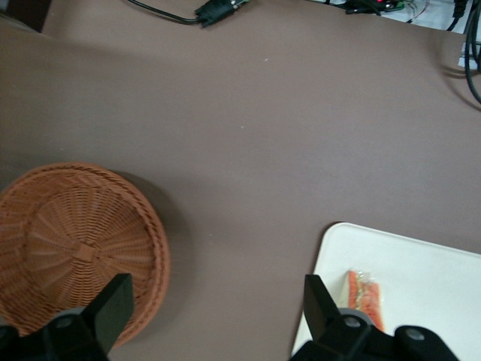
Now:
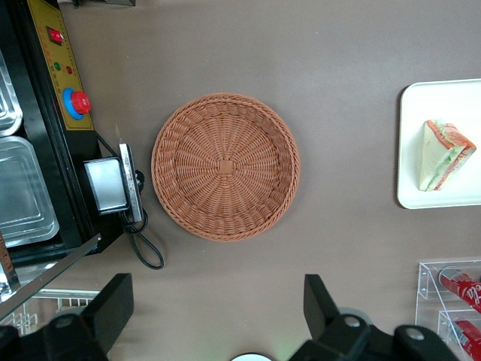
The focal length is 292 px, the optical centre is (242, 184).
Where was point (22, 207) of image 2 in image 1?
out of view
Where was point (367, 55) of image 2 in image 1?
[296, 170]
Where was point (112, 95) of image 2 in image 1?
out of view
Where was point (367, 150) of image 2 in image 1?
[270, 284]
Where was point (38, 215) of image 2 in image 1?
out of view
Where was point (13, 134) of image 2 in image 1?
out of view
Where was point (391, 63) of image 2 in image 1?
[322, 189]
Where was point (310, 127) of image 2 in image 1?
[207, 234]
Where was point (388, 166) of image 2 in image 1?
[292, 311]
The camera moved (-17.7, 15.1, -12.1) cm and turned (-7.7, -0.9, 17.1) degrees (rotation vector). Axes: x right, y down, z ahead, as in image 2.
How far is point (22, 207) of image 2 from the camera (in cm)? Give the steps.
Match in image 1: out of view, so can't triangulate
Depth ≈ 54.1 cm
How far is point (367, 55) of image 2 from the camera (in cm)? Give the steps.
Match in image 1: (296, 170)
Lens distortion: small
With the camera's turn undone = (296, 170) rotated by (7.7, 0.9, -17.1) degrees = (289, 114)
Shift in x = 289 - 367 = -78 px
Pixels from centre = 289 - 242 = 47 px
Depth = (focal length · move right - pixels from centre · move ahead) / shift = (292 · (-17.7) - 47 · (-12.1)) / (-78) = (-5168.4 - (-568.7)) / (-78) = -4599.7 / (-78) = 59.0 cm
